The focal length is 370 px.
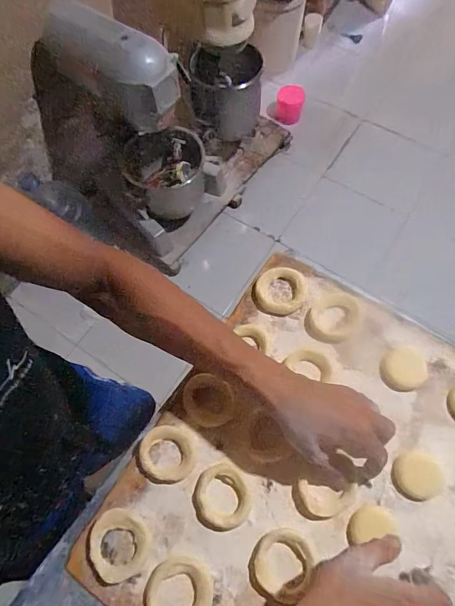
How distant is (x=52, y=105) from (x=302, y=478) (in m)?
1.251

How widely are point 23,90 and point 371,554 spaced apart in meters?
1.353

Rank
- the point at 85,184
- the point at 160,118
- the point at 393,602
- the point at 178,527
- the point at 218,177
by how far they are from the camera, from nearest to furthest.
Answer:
1. the point at 393,602
2. the point at 178,527
3. the point at 160,118
4. the point at 85,184
5. the point at 218,177

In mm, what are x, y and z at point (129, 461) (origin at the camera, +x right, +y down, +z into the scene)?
(-107, 174, 405)

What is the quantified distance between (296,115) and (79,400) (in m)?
1.624

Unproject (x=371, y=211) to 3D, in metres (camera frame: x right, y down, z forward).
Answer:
(0.663, -0.420, 1.704)

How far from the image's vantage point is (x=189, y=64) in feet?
4.018

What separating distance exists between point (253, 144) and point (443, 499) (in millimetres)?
1536

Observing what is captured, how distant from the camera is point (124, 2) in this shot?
1.174m

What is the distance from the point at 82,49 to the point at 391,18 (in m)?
1.808

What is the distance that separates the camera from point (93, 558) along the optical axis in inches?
14.32

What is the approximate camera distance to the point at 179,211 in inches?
53.50

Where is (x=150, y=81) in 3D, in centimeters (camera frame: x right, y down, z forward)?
(-19.5, -56.0, 93.5)

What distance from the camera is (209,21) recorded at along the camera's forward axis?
1.062m

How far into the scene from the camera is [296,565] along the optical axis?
1.197 ft

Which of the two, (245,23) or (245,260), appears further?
(245,260)

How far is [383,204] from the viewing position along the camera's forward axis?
175.6 centimetres

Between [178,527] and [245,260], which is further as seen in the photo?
[245,260]

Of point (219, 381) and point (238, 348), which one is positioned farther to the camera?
point (219, 381)

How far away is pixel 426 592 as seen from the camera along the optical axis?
0.311 meters

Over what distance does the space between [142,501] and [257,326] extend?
22.9 centimetres

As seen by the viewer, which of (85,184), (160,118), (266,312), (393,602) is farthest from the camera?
(85,184)

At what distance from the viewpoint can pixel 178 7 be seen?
106.3 cm
